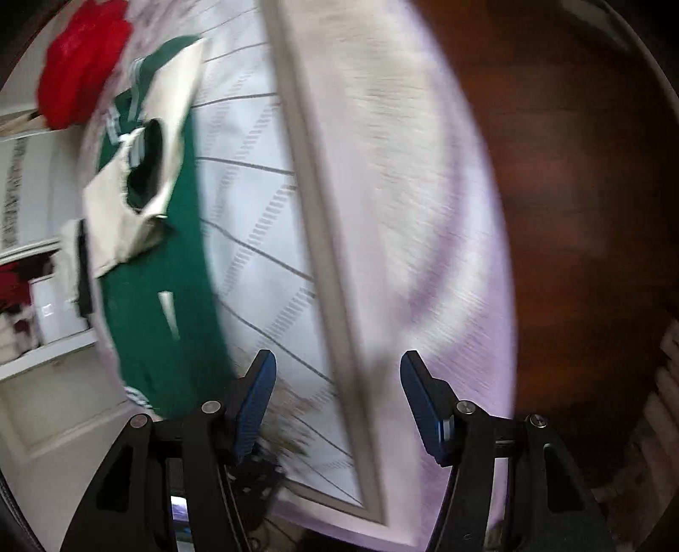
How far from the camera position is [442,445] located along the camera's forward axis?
6.5 cm

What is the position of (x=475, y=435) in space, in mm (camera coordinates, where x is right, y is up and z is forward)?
(40, -42, 59)

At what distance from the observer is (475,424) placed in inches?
2.51

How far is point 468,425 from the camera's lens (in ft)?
0.211

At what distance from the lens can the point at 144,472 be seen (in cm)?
4.3

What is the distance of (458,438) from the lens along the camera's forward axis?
0.065 m

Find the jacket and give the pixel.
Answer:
[157, 272]

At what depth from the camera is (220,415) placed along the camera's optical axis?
0.230ft

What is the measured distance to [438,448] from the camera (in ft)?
0.215

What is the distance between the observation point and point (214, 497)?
4.2 centimetres
